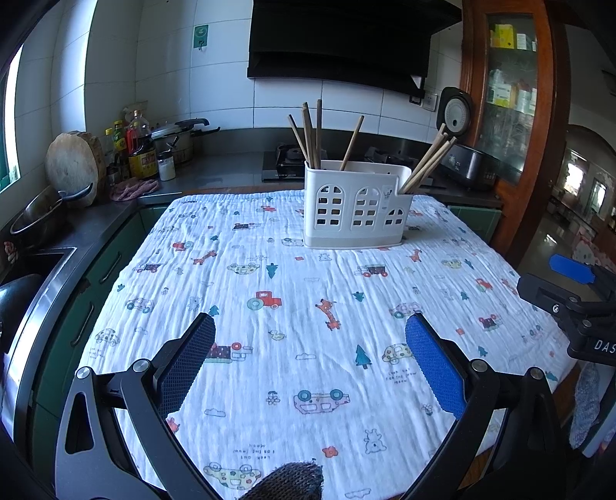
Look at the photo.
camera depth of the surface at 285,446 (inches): 6
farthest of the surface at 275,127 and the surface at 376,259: surface at 275,127
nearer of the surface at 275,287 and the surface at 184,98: surface at 275,287
